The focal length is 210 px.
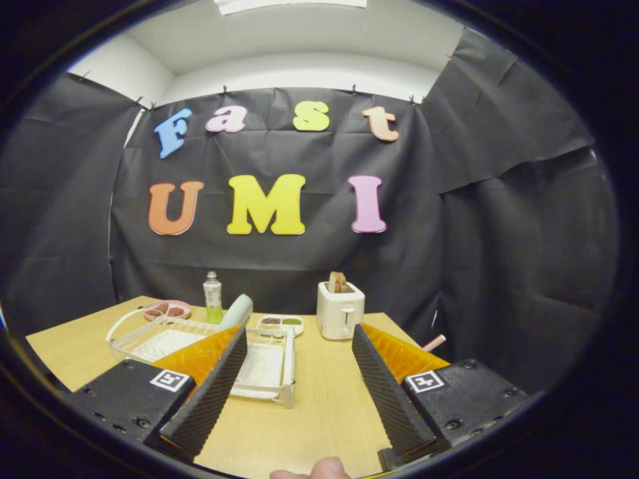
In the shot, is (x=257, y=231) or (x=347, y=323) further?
(x=257, y=231)

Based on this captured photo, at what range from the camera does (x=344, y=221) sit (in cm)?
95.0

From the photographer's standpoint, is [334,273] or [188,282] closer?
[334,273]

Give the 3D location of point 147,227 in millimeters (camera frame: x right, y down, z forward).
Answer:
(-841, -74, 801)

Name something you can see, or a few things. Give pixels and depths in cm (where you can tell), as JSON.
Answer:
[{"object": "wooden table", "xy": [311, 412]}, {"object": "toaster", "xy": [340, 309], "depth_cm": 58.9}, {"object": "pink dish", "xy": [167, 310], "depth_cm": 63.6}, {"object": "small tray", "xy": [280, 323], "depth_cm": 69.1}, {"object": "white wire dish rack", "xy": [271, 366]}, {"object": "pale green plate", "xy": [236, 311]}]

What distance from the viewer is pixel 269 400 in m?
0.281

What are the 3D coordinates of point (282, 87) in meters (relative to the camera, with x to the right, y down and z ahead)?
(-0.195, -1.048, 0.944)

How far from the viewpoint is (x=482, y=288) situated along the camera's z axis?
652mm

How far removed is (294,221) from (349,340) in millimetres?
595

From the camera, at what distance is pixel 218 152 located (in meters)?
0.885

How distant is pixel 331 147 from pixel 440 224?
0.707 meters

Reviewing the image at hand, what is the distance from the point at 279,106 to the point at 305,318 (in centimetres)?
121.7

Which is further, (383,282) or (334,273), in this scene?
(383,282)

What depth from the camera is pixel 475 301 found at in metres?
0.676

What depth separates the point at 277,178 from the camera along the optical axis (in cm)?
92.8

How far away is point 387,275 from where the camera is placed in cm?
97.7

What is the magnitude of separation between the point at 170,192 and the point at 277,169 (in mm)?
551

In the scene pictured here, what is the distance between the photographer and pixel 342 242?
0.941 meters
